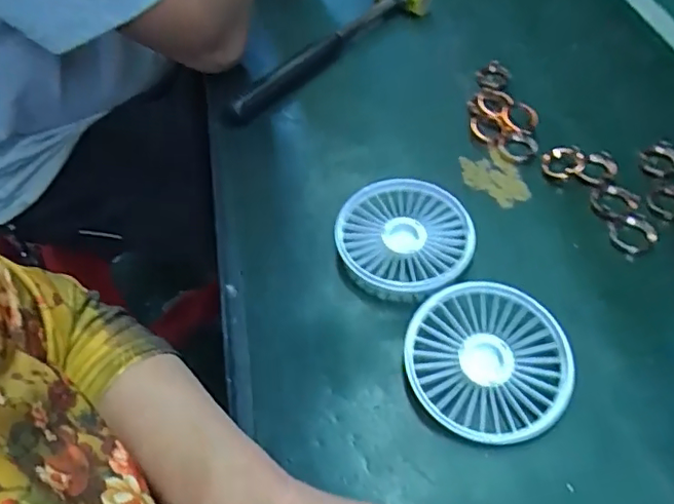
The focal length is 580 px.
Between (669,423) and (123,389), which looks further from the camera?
(669,423)

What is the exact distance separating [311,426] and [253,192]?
0.183m

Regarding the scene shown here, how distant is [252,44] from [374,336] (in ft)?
1.034

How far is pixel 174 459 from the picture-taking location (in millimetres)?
240

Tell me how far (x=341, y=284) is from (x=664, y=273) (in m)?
0.205

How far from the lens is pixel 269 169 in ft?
1.481

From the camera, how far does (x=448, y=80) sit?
0.549 meters

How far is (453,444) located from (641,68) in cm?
39.5

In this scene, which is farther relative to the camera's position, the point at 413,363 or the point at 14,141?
the point at 14,141

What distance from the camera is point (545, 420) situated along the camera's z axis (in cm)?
31.8

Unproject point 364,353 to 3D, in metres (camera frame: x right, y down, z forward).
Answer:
(0.016, 0.061, 0.350)

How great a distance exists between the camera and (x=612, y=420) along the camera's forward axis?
0.318m

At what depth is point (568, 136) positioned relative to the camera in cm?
48.6

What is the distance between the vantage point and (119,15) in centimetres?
44.1

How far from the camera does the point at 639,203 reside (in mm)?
409

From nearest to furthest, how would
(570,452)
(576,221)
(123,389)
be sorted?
(123,389) → (570,452) → (576,221)

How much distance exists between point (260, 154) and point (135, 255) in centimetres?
29.2

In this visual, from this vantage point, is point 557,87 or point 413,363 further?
point 557,87

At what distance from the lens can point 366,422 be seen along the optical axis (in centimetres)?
32.8

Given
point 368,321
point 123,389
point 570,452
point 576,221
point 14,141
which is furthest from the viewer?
point 14,141

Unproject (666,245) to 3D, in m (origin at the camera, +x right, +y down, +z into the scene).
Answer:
(0.217, -0.004, 0.395)

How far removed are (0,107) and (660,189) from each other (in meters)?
0.561

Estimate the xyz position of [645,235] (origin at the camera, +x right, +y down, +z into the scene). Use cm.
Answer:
(20.5, -1.1, 39.6)
